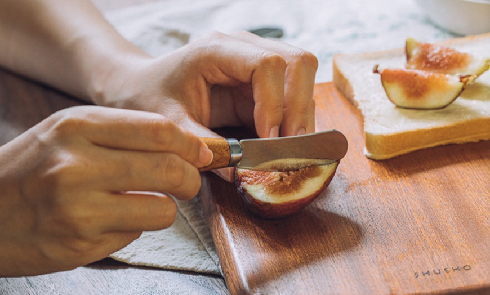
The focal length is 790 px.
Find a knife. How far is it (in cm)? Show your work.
Pixel: (277, 151)
Opposite edges: (199, 169), (347, 147)
Size in pixels = sqrt((347 - 199)^2 + (169 - 147)^2) = 150 px
Actual size ≈ 8.6 cm
Depth = focal length * actual size / size in pixels = 790 * 8.6 / 150 = 45.3 cm
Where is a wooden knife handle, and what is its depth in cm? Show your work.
Pixel: (217, 153)
Opposite edges: (216, 168), (218, 138)
Size in pixels = sqrt((218 - 216)^2 + (168 - 138)^2) = 30 px
Actual size ≈ 1.6 cm
Depth = focal length * actual size / size in pixels = 790 * 1.6 / 30 = 42.1 cm
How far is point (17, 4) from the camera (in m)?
0.613
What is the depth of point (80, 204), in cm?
37.3
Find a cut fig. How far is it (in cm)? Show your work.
Pixel: (283, 188)
Opposite edges: (241, 195), (330, 180)
Size in pixels = sqrt((330 - 241)^2 + (195 - 180)^2) = 90 px
Actual size ≈ 5.4 cm
Depth = focal length * actual size / size in pixels = 790 * 5.4 / 90 = 47.4 cm
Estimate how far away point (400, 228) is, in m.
0.470
